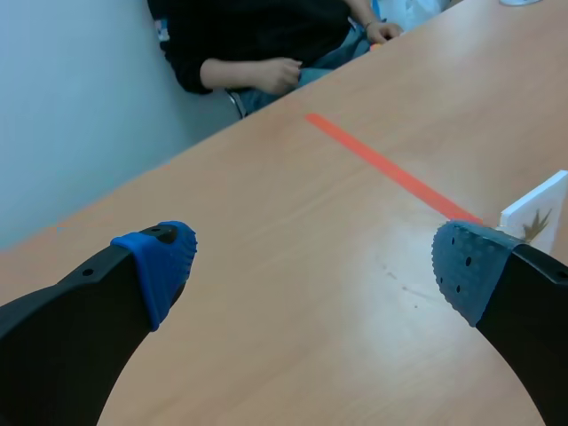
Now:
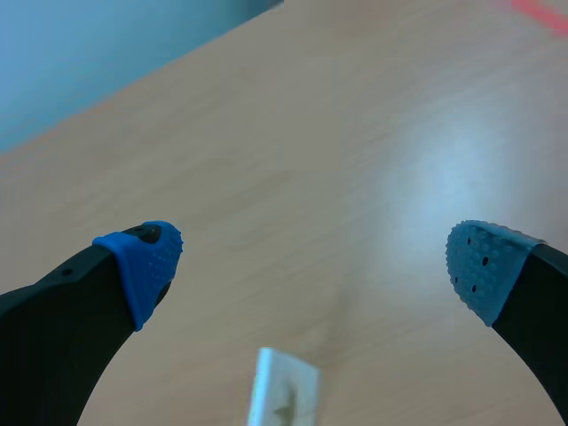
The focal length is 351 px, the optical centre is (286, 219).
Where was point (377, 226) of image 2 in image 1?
[234, 310]
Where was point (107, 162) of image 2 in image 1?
[41, 271]
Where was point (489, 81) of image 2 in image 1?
[329, 189]
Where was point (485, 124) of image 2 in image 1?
[322, 223]
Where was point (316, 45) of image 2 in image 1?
[215, 168]
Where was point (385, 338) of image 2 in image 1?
[225, 404]
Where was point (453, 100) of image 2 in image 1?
[303, 206]
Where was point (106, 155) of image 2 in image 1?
[41, 265]
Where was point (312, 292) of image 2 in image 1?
[177, 369]
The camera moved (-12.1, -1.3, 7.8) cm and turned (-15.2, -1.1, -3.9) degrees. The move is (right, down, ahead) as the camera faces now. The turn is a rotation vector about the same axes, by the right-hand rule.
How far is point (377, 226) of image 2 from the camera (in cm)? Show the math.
Match in image 1: (234, 310)
Lens distortion: small
With the camera's turn undone = (234, 310) rotated by (15.2, 1.1, 3.9) degrees = (240, 212)
Parallax in x = 240 - 377 = -137 px
Pixels from centre = 240 - 286 = -46 px
Depth = (focal length × move right - pixels from centre × move ahead) / parallax = (351 × (-12.1) - (-46) × 7.8) / (-137) = (-4247.1 - (-358.8)) / (-137) = -3888.3 / (-137) = 28.4 cm
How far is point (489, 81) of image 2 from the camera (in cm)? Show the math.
Match in image 1: (329, 189)
Lens distortion: small
With the camera's turn undone = (329, 189) rotated by (15.2, 1.1, 3.9) degrees = (344, 94)
Parallax in x = 344 - 489 = -145 px
Pixels from centre = 344 - 286 = 58 px
Depth = (focal length × move right - pixels from centre × move ahead) / parallax = (351 × (-12.1) - 58 × 7.8) / (-145) = (-4247.1 - 452.4) / (-145) = -4699.5 / (-145) = 32.4 cm
